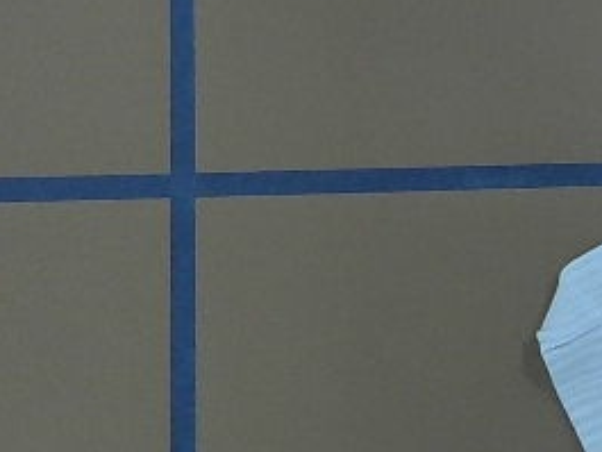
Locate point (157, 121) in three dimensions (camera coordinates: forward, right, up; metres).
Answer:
(0.437, -0.058, 0.043)

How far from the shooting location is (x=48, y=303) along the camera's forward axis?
43.5cm

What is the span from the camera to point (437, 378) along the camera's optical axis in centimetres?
42.9

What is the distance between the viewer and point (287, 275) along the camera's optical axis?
0.433 m

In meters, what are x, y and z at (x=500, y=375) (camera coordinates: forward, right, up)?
(0.428, 0.081, -0.061)

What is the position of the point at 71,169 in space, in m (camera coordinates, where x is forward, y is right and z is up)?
(0.437, -0.091, 0.023)

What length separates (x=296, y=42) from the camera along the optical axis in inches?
17.19

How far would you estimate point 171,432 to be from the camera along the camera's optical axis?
432mm

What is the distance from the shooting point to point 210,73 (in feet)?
1.434

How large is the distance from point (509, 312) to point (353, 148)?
0.304 feet

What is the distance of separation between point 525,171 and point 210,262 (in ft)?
0.439

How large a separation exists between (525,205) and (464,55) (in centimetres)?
6.8

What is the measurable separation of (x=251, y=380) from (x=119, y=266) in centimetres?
6.9

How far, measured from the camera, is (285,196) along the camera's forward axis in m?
0.434

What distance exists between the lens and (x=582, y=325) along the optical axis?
0.419 m

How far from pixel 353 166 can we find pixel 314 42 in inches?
2.15

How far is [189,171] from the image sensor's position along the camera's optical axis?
0.436 metres
